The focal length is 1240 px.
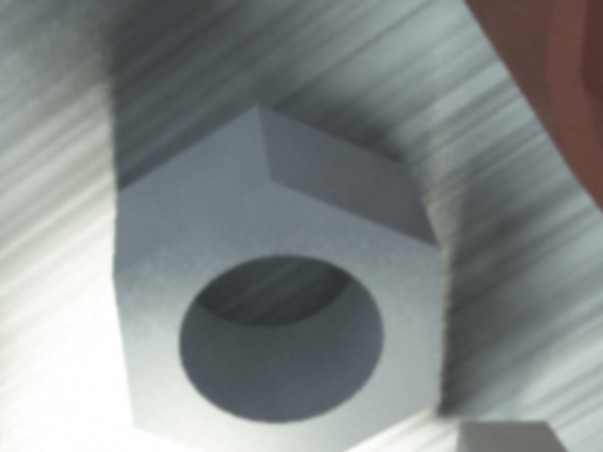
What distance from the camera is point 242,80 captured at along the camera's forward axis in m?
0.129

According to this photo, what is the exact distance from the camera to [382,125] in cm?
13.3

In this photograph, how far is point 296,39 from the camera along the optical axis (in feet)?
0.416

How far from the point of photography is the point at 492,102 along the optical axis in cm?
13.3

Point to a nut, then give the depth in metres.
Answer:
(300, 366), 0.138 metres
